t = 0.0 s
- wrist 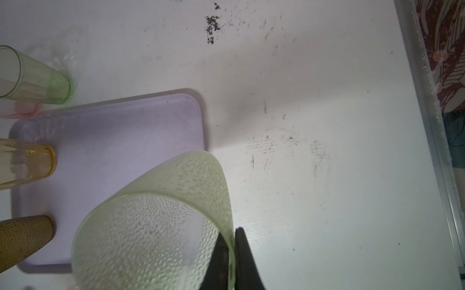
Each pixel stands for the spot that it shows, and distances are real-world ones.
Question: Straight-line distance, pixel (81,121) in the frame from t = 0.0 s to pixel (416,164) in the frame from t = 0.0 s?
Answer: about 0.557 metres

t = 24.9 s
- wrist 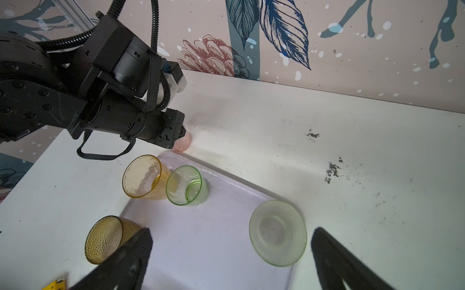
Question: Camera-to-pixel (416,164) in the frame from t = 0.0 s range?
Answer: about 0.237 metres

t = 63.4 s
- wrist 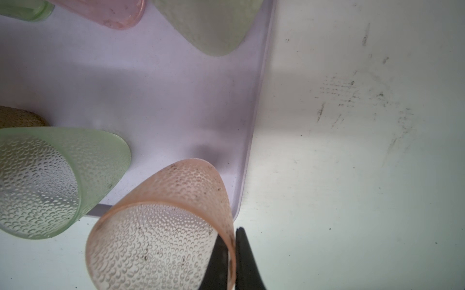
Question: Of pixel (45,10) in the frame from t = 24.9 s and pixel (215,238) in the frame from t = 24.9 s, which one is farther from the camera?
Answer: pixel (45,10) in the frame from t = 24.9 s

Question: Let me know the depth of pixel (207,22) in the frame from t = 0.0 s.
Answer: about 0.283 metres

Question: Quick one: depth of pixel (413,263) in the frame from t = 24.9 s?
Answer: about 0.280 metres

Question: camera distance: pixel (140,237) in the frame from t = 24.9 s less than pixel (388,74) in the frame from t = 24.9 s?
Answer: yes

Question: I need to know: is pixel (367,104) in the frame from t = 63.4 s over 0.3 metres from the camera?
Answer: no

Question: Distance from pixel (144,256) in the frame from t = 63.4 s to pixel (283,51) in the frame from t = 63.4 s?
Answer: about 0.200 metres

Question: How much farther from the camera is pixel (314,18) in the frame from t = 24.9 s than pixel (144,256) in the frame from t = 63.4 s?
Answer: 0.253 metres

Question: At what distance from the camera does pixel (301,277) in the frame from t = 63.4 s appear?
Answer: about 0.222 metres

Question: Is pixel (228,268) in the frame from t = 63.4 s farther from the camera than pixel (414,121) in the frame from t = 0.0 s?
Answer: no

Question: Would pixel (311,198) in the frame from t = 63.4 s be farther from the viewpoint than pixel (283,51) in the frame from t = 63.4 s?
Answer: yes

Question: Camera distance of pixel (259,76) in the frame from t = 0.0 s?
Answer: about 0.269 metres

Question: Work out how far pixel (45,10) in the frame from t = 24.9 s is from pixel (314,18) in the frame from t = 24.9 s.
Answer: about 0.785 metres

